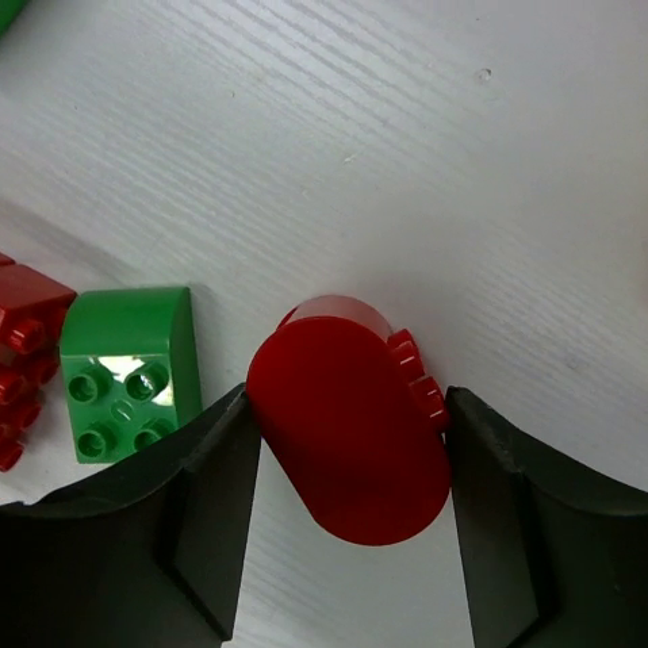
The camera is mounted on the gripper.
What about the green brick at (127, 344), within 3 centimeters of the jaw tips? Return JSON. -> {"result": false}
